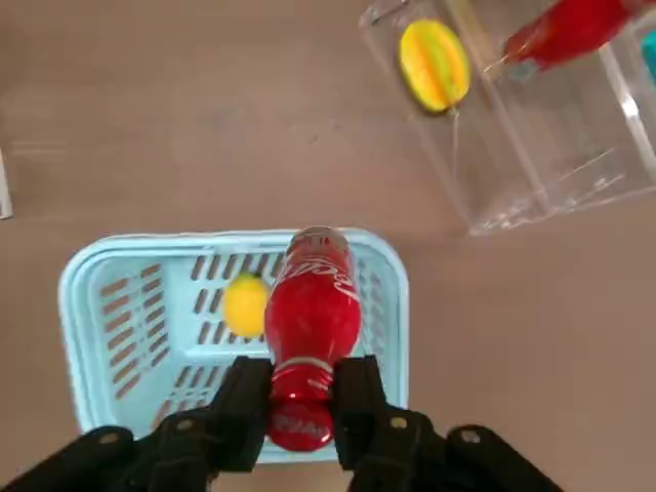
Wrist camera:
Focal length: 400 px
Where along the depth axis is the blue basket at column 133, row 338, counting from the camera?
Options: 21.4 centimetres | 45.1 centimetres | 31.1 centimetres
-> 45.1 centimetres
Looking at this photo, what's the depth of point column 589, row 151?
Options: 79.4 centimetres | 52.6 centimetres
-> 52.6 centimetres
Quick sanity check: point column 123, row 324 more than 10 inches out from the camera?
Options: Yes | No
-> Yes
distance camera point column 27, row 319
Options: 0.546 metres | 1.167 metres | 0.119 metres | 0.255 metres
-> 0.546 metres
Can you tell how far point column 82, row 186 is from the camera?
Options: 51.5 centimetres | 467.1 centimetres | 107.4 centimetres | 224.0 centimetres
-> 51.5 centimetres
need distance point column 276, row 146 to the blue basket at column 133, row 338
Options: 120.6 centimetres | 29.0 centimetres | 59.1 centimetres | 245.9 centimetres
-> 29.0 centimetres
